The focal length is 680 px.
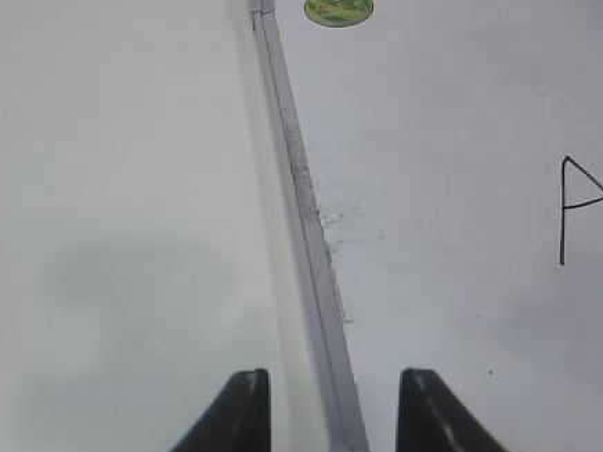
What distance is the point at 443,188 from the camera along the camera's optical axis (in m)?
0.42

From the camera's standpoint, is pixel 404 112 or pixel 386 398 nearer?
pixel 386 398

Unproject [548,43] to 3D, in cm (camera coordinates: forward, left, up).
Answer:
(50.2, -18.2, 13.4)

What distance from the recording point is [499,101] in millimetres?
465

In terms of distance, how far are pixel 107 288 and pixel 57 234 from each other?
56mm

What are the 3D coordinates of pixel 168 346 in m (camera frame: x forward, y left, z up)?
(0.364, 0.071, -0.064)

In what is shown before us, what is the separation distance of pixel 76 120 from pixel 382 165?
218mm

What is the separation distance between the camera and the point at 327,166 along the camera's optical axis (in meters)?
0.43

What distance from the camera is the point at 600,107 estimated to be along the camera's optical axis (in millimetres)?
455

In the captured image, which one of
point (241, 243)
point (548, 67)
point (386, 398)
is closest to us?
point (386, 398)

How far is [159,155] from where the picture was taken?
1.509ft

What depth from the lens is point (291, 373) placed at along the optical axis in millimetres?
348

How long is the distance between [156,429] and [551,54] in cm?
37.3

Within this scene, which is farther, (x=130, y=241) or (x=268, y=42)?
(x=268, y=42)

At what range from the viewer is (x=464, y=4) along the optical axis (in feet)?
1.77

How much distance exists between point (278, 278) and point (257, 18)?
0.819 feet

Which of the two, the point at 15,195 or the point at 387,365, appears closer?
the point at 387,365

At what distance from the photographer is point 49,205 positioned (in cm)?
43.6

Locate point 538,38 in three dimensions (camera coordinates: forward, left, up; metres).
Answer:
(0.506, -0.176, 0.140)

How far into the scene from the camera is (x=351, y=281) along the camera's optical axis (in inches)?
14.82

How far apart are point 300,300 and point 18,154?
22.8 centimetres

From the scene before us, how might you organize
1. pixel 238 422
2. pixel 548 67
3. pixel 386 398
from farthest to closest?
pixel 548 67 → pixel 386 398 → pixel 238 422

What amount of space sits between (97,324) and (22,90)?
22.3 cm
